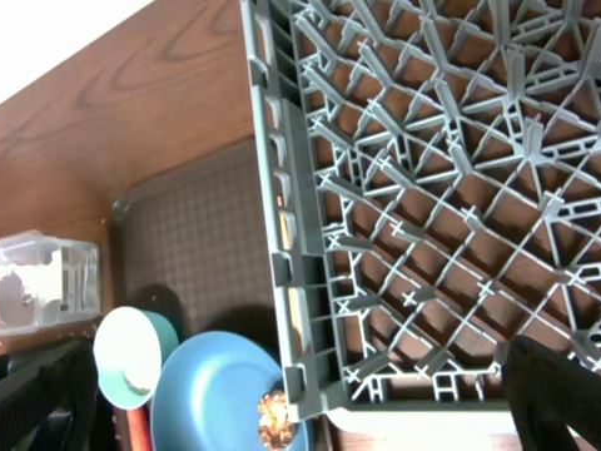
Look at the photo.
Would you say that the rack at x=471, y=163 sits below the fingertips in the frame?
No.
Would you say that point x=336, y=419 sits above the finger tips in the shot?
No.
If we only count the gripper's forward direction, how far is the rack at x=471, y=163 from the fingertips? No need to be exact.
Close to 28 centimetres.
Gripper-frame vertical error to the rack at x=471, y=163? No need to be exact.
You'd move 3 centimetres down.
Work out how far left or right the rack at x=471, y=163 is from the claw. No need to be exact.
My estimate is 15 centimetres to the right.
